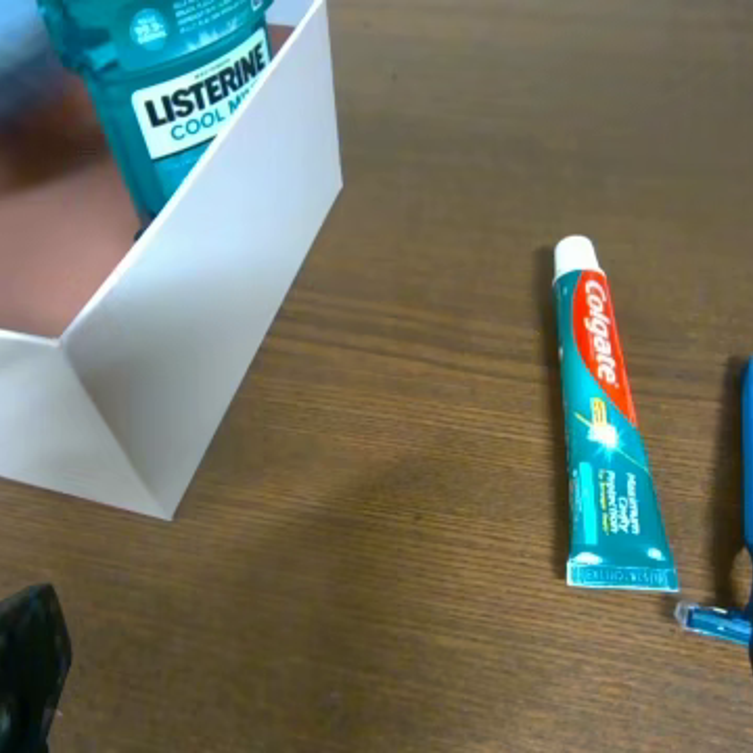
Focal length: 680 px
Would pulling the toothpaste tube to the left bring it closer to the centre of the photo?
yes
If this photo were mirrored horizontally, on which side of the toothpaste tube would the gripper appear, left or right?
right
